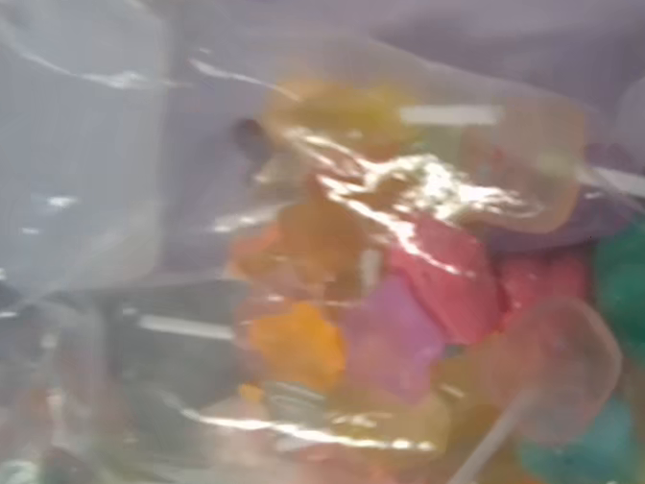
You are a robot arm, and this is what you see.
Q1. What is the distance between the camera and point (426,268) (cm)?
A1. I'd say 11.3 centimetres.

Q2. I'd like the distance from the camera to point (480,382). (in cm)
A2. Maybe 11.2 centimetres.

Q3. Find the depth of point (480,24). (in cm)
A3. Close to 12.5 centimetres.

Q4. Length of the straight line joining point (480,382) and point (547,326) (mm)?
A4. The distance is about 16 millimetres.

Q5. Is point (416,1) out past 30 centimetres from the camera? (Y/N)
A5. N

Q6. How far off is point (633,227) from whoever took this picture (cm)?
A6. The depth is 9.9 centimetres.

